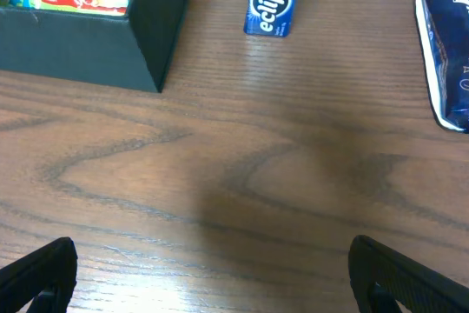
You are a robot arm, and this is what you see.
Q: How much does the wrist need to advance for the fingertips to be even with the small blue packet at (261, 22)?
Options: 0.117 metres | 0.184 metres
A: 0.184 metres
Q: Which direction, left or right, aligns the end effector with the matte dark square cardboard box at (98, 49)?
Options: right | left
A: left
Q: which way to nudge the arm for the small blue packet at (261, 22), left or right
Options: right | left
A: right
